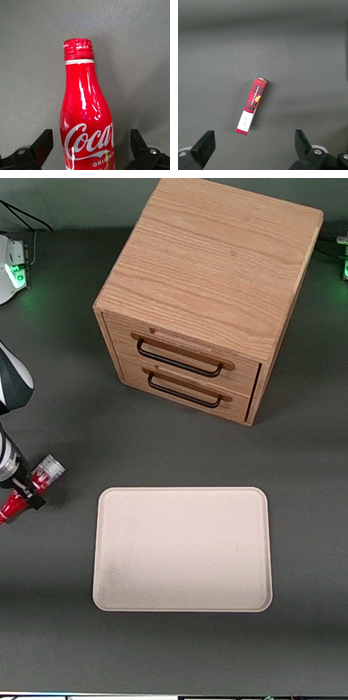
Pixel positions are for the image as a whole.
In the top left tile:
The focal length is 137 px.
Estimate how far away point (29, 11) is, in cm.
15.5
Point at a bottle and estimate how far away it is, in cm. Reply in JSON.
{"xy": [85, 103], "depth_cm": 11.5}
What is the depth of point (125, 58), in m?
0.154
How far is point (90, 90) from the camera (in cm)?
11.9
